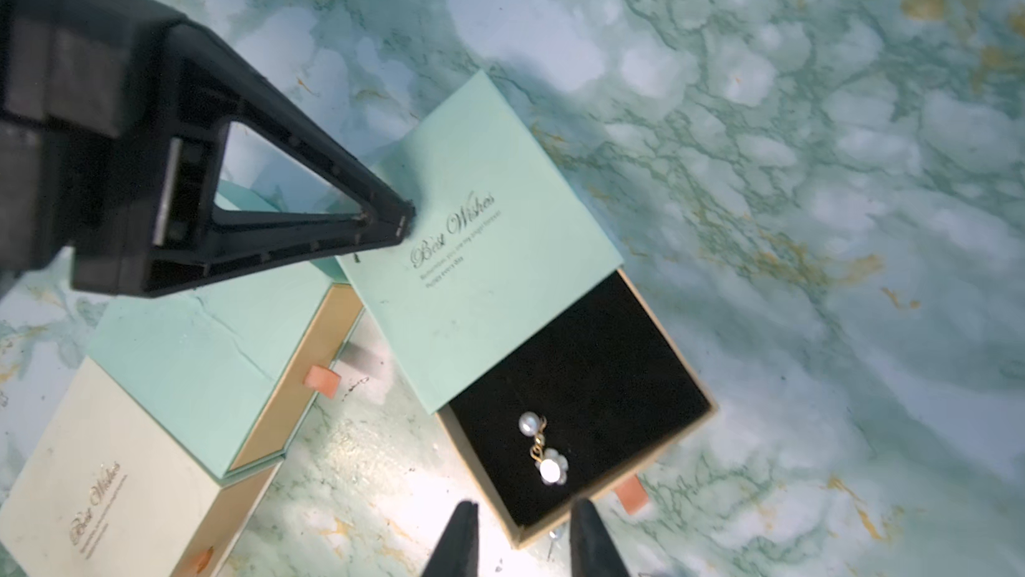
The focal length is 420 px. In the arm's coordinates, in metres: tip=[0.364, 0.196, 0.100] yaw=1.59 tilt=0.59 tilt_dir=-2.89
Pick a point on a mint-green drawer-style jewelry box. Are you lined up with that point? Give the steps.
Mint-green drawer-style jewelry box: at (486, 232)
Where the gripper would land: (539, 451)
Error right in the picture ≈ -0.019 m
Error up in the picture ≈ 0.076 m
Picture right, in the arm's axes = (cos(yaw), sin(yaw)) = (cos(1.59), sin(1.59)) = (-0.019, 1.000)
Picture up, in the arm's axes = (-sin(yaw), cos(yaw)) = (-1.000, -0.019)
Move = error right · picture right + error up · picture up = -0.019 · (-0.019, 1.000) + 0.076 · (-1.000, -0.019) = (-0.076, -0.020) m
Target = tip + move = (0.364, 0.196) + (-0.076, -0.020) = (0.288, 0.176) m
Distance to move = √((-0.076)² + (-0.020)²) = 0.079 m
Lined up (within 0.02 m)? 0.079 ≥ 0.02, so no
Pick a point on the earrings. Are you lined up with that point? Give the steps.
Earrings: at (544, 451)
Where the gripper would land: (539, 451)
Error right in the picture ≈ 0.002 m
Error up in the picture ≈ 0.000 m
Picture right, in the arm's axes = (cos(yaw), sin(yaw)) = (cos(1.59), sin(1.59)) = (-0.019, 1.000)
Picture up, in the arm's axes = (-sin(yaw), cos(yaw)) = (-1.000, -0.019)
Move = error right · picture right + error up · picture up = 0.002 · (-0.019, 1.000) + 0.000 · (-1.000, -0.019) = (0.000, 0.002) m
Target = tip + move = (0.364, 0.196) + (0.000, 0.002) = (0.364, 0.198) m
Distance to move = √(0.000² + 0.002²) = 0.002 m
Lined up (within 0.02 m)? 0.002 < 0.02, so yes
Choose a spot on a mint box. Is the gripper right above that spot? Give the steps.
Mint box: at (202, 368)
Where the gripper would land: (539, 451)
Error right in the picture ≈ -0.144 m
Error up in the picture ≈ 0.027 m
Picture right, in the arm's axes = (cos(yaw), sin(yaw)) = (cos(1.59), sin(1.59)) = (-0.019, 1.000)
Picture up, in the arm's axes = (-sin(yaw), cos(yaw)) = (-1.000, -0.019)
Move = error right · picture right + error up · picture up = -0.144 · (-0.019, 1.000) + 0.027 · (-1.000, -0.019) = (-0.024, -0.145) m
Target = tip + move = (0.364, 0.196) + (-0.024, -0.145) = (0.340, 0.051) m
Distance to move = √((-0.024)² + (-0.145)²) = 0.147 m
Lined up (within 0.02 m)? 0.147 ≥ 0.02, so no
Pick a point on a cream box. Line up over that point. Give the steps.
Cream box: at (105, 504)
Where the gripper would land: (539, 451)
Error right in the picture ≈ -0.191 m
Error up in the picture ≈ -0.029 m
Picture right, in the arm's axes = (cos(yaw), sin(yaw)) = (cos(1.59), sin(1.59)) = (-0.019, 1.000)
Picture up, in the arm's axes = (-sin(yaw), cos(yaw)) = (-1.000, -0.019)
Move = error right · picture right + error up · picture up = -0.191 · (-0.019, 1.000) + (-0.029) · (-1.000, -0.019) = (0.033, -0.190) m
Target = tip + move = (0.364, 0.196) + (0.033, -0.190) = (0.397, 0.006) m
Distance to move = √(0.033² + (-0.190)²) = 0.193 m
Lined up before the move (within 0.02 m)? 0.193 ≥ 0.02, so no
